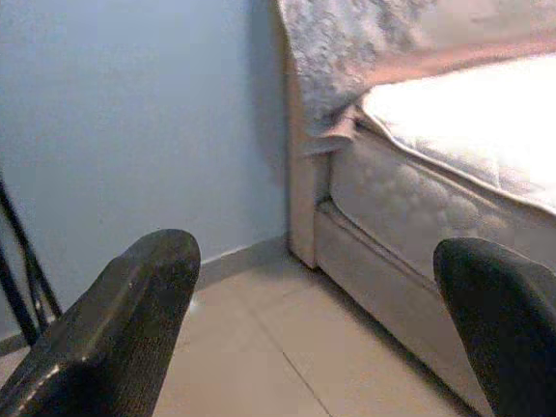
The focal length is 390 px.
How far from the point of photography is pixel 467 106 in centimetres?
83.8

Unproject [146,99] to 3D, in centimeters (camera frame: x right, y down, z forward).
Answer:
(-29.9, -24.6, 90.2)

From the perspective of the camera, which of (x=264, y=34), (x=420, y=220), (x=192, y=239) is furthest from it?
(x=264, y=34)

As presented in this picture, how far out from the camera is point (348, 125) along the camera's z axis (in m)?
0.914

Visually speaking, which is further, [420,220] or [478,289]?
[420,220]

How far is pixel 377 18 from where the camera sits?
94.1cm

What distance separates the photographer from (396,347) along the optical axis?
96.6 cm

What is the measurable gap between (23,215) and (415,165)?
2.768ft

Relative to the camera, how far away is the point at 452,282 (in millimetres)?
92

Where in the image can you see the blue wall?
(120, 108)

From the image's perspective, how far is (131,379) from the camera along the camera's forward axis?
68 millimetres

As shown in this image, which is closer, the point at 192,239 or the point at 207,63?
the point at 192,239

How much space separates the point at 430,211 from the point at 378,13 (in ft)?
1.655

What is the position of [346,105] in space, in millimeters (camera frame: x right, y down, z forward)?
(159, -240, 920)

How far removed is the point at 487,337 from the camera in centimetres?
7.8

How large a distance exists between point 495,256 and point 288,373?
0.928 m

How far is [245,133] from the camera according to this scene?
1.064 m

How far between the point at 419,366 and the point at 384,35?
803 mm
